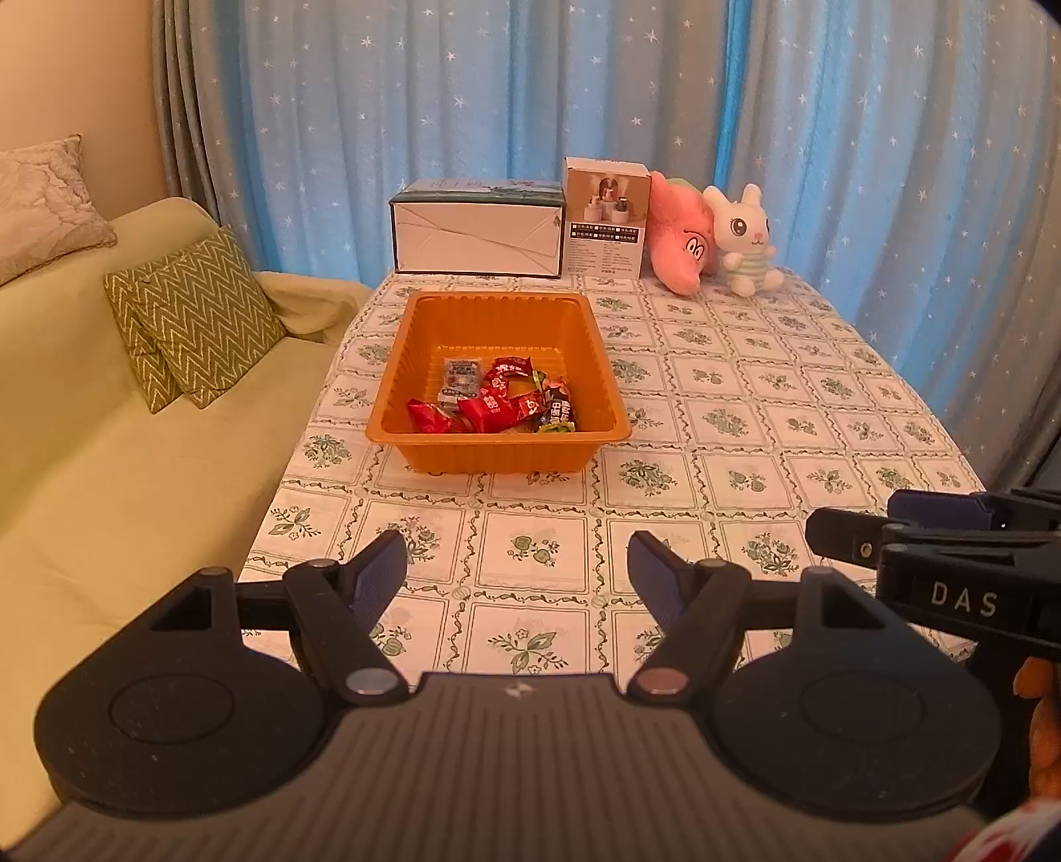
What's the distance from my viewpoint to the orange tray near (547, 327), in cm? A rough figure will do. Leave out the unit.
60

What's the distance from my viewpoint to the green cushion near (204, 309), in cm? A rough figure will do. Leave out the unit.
104

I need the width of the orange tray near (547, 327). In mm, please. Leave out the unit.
213

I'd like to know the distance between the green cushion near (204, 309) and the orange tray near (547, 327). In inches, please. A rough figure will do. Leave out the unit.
37

